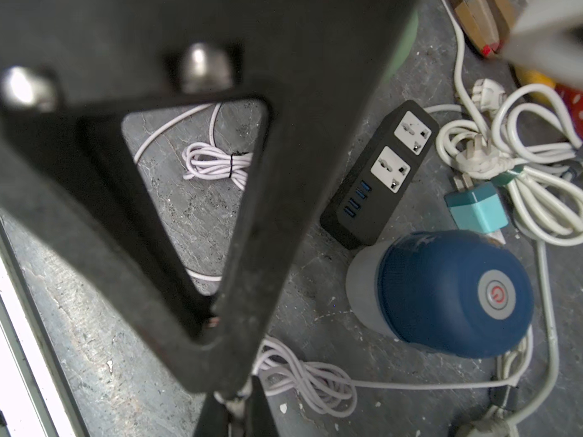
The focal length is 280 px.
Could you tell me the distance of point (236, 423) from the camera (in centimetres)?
7.4

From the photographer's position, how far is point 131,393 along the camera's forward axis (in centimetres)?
21.1

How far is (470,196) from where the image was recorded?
0.332 metres

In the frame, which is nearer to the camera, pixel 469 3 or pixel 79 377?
pixel 79 377

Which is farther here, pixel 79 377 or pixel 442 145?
pixel 442 145

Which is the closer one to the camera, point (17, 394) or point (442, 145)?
point (17, 394)

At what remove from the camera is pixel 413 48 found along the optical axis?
1.272ft

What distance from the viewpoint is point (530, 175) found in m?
0.367

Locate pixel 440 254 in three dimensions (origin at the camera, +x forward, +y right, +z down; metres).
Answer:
(0.213, 0.098, 0.023)

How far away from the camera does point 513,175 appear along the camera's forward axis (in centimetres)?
35.6

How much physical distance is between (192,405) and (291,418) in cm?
9.1

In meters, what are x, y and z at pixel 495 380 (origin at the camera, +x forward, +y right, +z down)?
(0.345, 0.215, 0.164)

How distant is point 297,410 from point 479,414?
20.4cm

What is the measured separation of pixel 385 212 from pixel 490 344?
128 millimetres

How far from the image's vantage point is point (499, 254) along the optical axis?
21.8cm

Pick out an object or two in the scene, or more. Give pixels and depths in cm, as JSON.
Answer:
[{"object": "teal adapter", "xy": [475, 206], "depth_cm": 33.1}, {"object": "black power strip", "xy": [379, 171], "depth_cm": 30.0}]

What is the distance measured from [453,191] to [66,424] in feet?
1.457

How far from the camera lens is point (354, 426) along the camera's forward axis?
0.278 m
